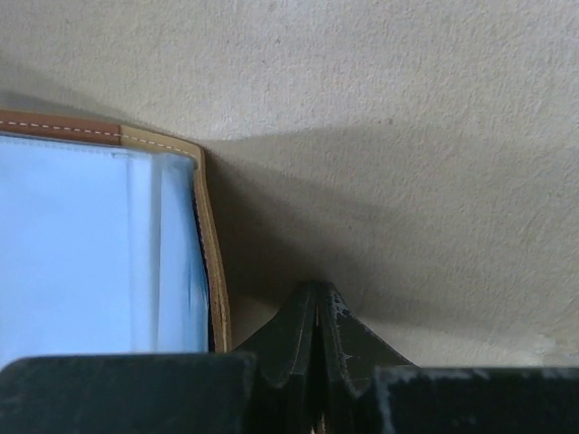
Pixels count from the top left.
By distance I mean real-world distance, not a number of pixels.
What's the distance between point (139,334) and point (390,276)? Round it.
=> My estimate is 9 cm.
What's the distance between point (468,150) and point (244,184)? Round it.
=> My estimate is 7 cm.
What's the distance between point (44,159) and point (177,172)? Round it.
=> My estimate is 4 cm.
farther from camera: point (244,184) or point (433,382)?
=> Point (244,184), by depth.
If you measured from the camera, would point (468,150) or point (44,159) be closer?
=> Point (468,150), by the look of it.
Point (177,172) vs point (139,334), which is nearer the lens?
=> Point (177,172) is closer.
Would you say point (390,276) sits under 7.9 cm away from the camera? Return a boolean.
=> false
